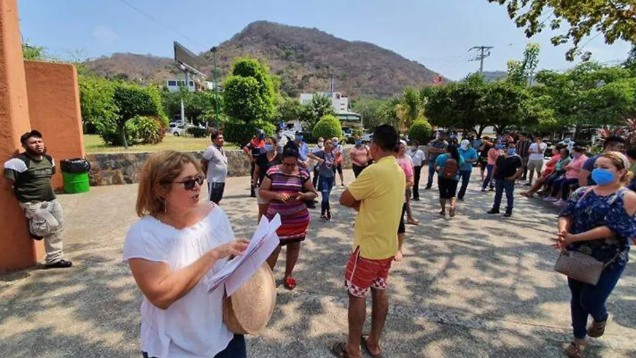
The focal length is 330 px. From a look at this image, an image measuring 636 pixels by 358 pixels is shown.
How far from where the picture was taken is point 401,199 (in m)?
2.59

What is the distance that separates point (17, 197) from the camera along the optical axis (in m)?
3.89

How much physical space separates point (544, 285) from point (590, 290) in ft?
5.47

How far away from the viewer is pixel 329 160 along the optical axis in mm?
7249

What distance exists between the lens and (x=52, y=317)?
318 centimetres

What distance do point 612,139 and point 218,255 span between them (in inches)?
244

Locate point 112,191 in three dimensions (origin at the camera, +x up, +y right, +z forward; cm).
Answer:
(-33, -566, 909)

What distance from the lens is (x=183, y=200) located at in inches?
57.4

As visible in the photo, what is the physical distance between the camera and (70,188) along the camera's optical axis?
853cm

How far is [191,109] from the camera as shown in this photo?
5289cm

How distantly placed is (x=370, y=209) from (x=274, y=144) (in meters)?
4.57

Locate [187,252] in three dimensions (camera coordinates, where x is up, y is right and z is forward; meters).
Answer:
(-0.32, -0.56, 1.42)

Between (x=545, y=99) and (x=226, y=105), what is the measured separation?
24.8 m

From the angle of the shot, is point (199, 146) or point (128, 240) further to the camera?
point (199, 146)

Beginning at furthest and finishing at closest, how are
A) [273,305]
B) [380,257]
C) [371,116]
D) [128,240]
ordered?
[371,116] → [380,257] → [273,305] → [128,240]

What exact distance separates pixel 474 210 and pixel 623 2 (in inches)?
190

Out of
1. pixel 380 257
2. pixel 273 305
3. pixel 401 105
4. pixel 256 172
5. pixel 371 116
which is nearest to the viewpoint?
pixel 273 305

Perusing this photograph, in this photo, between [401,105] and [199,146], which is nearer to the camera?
[199,146]

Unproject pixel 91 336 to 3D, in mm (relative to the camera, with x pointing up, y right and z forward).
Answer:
(-1383, -1991, 2900)

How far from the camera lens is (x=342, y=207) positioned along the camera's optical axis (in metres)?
7.79

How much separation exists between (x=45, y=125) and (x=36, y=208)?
535 centimetres

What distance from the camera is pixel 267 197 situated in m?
3.53

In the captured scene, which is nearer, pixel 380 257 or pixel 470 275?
pixel 380 257
